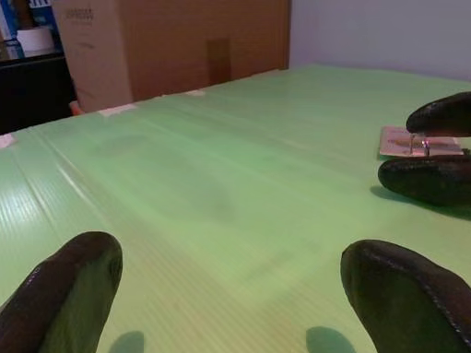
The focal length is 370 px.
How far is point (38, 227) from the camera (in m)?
0.225
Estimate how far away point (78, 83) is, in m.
0.812
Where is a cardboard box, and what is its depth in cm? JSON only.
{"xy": [132, 50], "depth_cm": 55.0}
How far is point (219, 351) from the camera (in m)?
0.135
